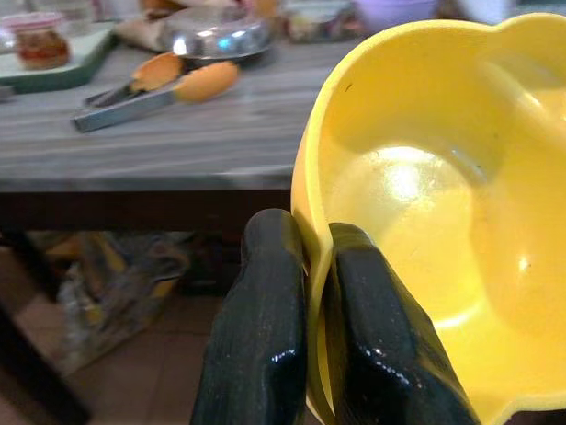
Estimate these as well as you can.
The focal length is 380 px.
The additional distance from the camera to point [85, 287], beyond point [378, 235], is 83 cm.
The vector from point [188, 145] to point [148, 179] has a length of 6 cm.
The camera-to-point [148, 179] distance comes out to 32 cm.
